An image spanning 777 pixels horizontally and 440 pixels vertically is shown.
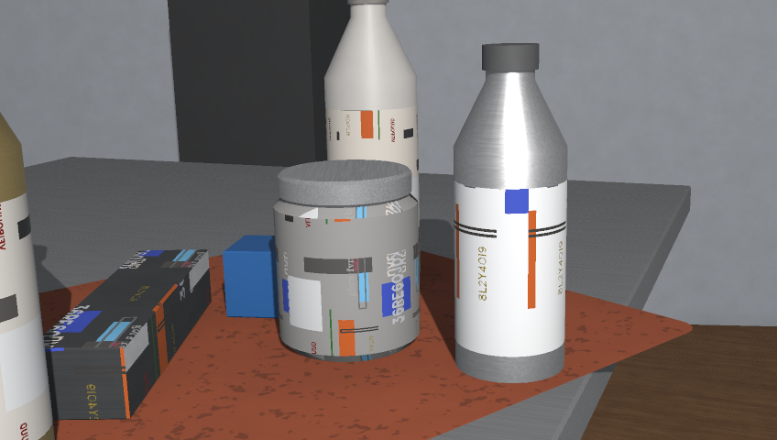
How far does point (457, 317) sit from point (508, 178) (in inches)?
3.49

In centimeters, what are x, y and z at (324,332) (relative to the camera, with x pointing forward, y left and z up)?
(53.5, 3.6, -6.4)

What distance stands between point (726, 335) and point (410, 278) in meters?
2.455

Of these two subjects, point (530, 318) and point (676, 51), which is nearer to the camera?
point (530, 318)

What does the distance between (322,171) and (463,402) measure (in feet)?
0.521

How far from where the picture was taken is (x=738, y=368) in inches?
99.56

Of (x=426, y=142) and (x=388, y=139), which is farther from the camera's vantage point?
(x=426, y=142)

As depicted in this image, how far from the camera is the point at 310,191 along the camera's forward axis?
522 mm

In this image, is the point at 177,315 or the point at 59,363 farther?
the point at 177,315

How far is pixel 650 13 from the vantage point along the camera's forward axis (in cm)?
269.6

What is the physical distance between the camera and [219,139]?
1896 millimetres

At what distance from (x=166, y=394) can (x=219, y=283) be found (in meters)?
0.206

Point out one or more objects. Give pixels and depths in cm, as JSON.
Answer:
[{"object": "jar", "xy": [347, 259], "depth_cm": 52.3}]

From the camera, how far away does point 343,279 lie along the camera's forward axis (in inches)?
20.69

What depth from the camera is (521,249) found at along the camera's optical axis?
49.0 cm

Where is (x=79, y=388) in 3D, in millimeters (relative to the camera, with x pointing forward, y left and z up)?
(470, 154, -84)

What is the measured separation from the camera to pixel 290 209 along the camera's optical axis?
0.533m

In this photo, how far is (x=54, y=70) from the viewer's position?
2991 mm
